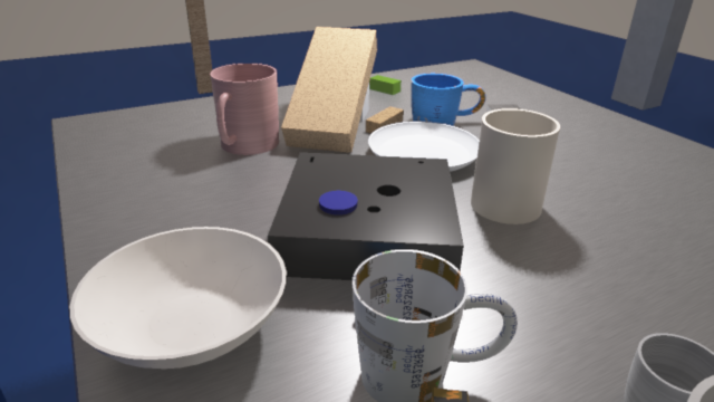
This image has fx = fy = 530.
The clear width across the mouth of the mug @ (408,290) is 7.4 centimeters.
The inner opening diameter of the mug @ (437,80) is 7.2 centimeters.
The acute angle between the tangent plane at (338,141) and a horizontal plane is 64 deg.
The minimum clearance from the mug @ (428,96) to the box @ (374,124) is 1.3 centimeters.
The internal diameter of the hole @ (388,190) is 2.6 centimeters.
